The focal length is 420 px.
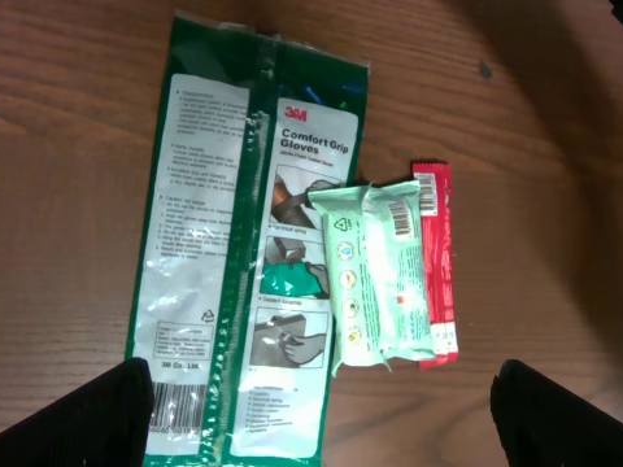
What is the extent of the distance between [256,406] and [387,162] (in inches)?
7.68

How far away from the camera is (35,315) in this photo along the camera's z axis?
0.257 m

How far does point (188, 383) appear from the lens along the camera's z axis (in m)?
0.267

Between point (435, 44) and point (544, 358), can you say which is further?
point (544, 358)

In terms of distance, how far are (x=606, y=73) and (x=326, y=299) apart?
0.330m

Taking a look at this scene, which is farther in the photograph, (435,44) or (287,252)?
(435,44)

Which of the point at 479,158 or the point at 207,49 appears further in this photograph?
the point at 479,158

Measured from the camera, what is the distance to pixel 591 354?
36.8cm

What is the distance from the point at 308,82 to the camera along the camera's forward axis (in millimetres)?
293

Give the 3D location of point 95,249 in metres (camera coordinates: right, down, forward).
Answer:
(-0.135, 0.010, 0.265)

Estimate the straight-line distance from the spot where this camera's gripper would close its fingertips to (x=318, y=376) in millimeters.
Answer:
204

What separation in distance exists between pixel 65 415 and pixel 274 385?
222mm

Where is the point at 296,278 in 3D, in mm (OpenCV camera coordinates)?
(-10, 30, 282)

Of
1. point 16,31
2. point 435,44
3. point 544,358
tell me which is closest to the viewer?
point 16,31

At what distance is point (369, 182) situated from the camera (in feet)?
1.024

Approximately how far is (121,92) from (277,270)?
15.1 cm

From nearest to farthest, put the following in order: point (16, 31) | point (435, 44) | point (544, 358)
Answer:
point (16, 31) < point (435, 44) < point (544, 358)

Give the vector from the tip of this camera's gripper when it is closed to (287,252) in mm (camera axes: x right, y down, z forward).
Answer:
(-17, -21, 185)

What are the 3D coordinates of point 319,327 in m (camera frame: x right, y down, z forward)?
(0.006, 0.064, 0.286)

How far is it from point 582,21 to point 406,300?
300mm

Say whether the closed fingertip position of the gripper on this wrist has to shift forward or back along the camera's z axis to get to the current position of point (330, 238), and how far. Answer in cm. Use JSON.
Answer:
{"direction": "forward", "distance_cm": 18.5}

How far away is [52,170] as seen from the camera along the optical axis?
259mm

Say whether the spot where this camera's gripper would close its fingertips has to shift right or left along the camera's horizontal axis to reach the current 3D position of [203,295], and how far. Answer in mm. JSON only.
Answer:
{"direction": "left", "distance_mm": 70}

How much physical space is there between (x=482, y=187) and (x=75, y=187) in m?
0.294

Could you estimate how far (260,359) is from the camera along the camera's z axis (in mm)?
277

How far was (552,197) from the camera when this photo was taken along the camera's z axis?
35.6cm

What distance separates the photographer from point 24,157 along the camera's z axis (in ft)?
0.836
